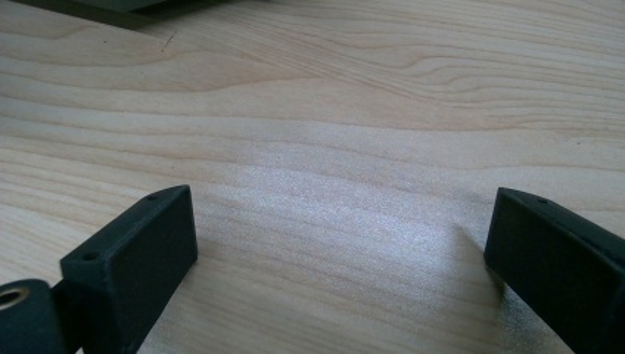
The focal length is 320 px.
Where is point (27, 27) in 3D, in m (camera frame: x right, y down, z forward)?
(-0.099, -0.052, 0.111)

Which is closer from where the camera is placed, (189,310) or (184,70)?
(189,310)

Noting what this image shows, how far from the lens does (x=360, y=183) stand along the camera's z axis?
0.08m

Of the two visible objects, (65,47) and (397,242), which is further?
(65,47)

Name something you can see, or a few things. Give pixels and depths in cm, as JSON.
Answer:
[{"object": "bench", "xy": [332, 111], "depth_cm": 9.4}]

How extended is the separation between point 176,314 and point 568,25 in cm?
15.0

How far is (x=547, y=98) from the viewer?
0.10 metres

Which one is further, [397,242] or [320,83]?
[320,83]

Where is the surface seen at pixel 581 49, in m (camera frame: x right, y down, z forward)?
(0.089, -0.042, 0.105)

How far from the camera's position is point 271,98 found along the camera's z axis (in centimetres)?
9.6

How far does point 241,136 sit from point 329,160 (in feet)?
0.08

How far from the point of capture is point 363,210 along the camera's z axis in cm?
8.0

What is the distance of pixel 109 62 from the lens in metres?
0.10

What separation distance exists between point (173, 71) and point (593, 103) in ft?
0.42

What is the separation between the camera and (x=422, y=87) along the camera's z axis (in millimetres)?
98

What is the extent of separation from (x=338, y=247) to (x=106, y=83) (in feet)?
0.28

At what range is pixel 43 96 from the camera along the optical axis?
96 millimetres

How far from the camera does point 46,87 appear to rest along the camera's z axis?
98 mm
